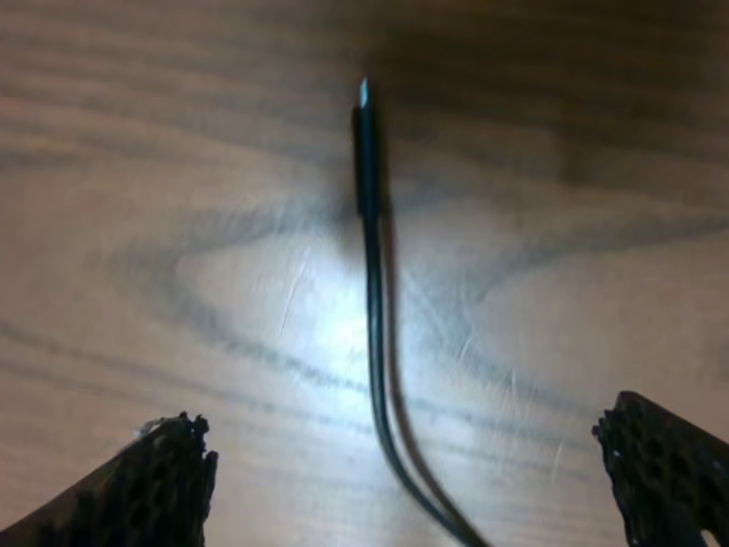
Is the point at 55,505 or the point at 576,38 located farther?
the point at 576,38

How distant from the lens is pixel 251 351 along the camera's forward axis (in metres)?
0.17

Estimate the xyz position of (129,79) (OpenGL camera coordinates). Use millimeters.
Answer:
(-68, 57, -146)

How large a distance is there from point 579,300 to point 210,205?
4.59 inches

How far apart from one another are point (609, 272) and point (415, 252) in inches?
2.28

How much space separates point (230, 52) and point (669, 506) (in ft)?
0.47

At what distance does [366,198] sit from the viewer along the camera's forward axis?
146mm

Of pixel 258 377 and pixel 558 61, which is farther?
pixel 258 377

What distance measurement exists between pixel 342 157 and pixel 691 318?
0.12 metres

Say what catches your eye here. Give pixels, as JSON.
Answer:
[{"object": "black charger cable", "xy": [375, 328]}]

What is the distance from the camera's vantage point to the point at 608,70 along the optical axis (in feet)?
0.41

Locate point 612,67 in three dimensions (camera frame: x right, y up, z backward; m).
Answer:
(0.066, 0.054, -0.126)

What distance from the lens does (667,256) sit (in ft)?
0.46

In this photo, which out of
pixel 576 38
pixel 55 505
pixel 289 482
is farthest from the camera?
pixel 289 482

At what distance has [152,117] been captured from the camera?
14.9cm

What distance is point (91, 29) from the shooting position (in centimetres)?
14.3

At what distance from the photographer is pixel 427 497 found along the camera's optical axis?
17.5 cm

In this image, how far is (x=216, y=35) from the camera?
0.455ft
